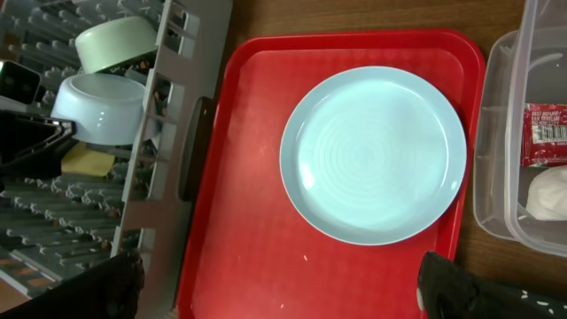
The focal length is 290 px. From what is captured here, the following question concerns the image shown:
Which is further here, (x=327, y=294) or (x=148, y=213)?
(x=148, y=213)

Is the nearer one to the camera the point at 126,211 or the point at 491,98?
the point at 491,98

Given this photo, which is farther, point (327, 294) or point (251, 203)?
point (251, 203)

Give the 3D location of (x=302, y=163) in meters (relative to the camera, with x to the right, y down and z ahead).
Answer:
(0.025, 0.006, 0.337)

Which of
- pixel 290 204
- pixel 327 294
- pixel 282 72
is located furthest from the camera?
pixel 282 72

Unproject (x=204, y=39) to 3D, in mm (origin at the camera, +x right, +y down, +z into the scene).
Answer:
(-103, -160, 385)

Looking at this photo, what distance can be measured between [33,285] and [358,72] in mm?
447

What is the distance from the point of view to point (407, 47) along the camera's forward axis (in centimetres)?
30.8

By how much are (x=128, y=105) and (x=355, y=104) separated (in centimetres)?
25.5

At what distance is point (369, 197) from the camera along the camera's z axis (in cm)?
30.1

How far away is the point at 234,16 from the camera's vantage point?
420 millimetres

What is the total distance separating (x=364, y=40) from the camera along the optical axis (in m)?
0.321

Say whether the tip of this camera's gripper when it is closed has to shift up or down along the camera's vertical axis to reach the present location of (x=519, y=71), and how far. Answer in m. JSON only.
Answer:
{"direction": "up", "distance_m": 0.090}

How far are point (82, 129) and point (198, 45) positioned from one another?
0.567ft

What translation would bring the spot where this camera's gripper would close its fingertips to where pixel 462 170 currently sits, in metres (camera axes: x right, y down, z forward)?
(0.163, -0.024, 0.162)

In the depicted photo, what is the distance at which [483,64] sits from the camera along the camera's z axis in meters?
0.267

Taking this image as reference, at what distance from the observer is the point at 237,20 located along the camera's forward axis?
1.367 feet

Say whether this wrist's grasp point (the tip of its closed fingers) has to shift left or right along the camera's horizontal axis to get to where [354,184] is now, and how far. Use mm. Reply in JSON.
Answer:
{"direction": "right", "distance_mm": 80}

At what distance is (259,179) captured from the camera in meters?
0.364

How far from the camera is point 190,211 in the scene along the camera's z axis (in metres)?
0.405

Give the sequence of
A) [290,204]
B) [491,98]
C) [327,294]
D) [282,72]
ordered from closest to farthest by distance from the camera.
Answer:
[491,98], [327,294], [290,204], [282,72]

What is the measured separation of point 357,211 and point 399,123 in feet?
0.333

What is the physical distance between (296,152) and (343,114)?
69 mm

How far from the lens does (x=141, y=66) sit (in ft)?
1.193

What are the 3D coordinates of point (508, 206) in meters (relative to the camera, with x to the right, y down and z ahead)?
(0.139, 0.030, 0.174)

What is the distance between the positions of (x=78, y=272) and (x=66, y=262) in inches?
0.77

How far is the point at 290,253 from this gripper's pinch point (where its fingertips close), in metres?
0.250
